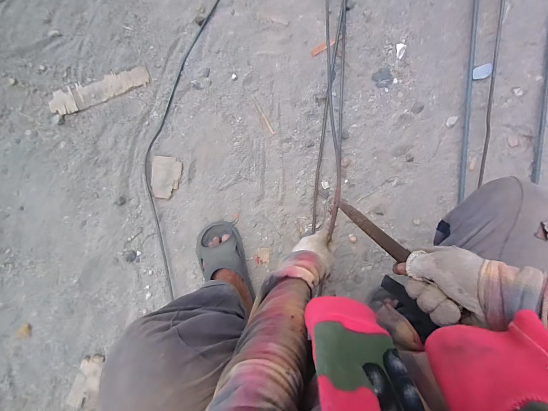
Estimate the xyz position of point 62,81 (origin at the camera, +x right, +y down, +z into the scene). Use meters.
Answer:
(-0.516, -0.302, 0.699)

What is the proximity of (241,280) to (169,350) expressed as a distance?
366mm

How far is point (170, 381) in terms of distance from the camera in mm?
275

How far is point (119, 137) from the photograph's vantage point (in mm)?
712

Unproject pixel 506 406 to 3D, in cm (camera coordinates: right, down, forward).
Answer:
(14.0, 12.1, 17.9)

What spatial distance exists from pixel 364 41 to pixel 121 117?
613mm

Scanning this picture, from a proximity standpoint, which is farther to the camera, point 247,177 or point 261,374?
point 247,177

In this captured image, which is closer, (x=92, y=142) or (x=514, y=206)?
(x=514, y=206)

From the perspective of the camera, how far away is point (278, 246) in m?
0.702

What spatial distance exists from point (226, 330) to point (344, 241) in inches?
16.21

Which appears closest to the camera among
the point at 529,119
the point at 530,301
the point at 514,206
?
the point at 530,301

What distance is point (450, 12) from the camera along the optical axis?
649 mm

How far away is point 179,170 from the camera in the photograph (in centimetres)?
71.0

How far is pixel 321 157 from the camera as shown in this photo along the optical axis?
0.695 meters

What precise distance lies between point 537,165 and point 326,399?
0.735 meters

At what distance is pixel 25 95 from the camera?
69.3 centimetres

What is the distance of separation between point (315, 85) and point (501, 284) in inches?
21.84

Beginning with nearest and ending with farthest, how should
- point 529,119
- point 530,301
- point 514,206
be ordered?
point 530,301
point 514,206
point 529,119

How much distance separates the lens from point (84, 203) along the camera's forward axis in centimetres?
71.8

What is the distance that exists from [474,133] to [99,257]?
3.067 feet

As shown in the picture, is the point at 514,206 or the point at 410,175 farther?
the point at 410,175

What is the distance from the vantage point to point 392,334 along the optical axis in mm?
410

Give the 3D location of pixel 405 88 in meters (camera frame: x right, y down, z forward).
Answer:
(0.307, -0.272, 0.676)
